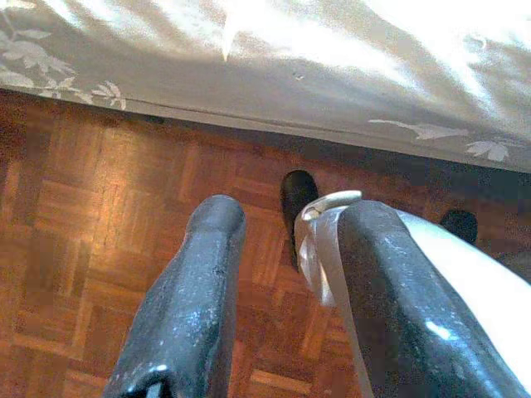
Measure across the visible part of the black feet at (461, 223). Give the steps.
True span ≈ 6.5 cm
Opposite edges: (445, 215), (476, 231)
Span in the image = √((476 - 445)² + (231 - 215)²) = 35 px
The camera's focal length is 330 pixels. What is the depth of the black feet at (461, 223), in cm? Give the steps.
Distance from the camera = focal length · true span / span in the image = 330 · 6.5 / 35 = 61.3 cm
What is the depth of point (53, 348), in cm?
72.7
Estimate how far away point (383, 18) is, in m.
0.22
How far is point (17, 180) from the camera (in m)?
0.69
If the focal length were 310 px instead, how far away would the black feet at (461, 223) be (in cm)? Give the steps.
Distance from the camera = focal length · true span / span in the image = 310 · 6.5 / 35 = 57.6 cm
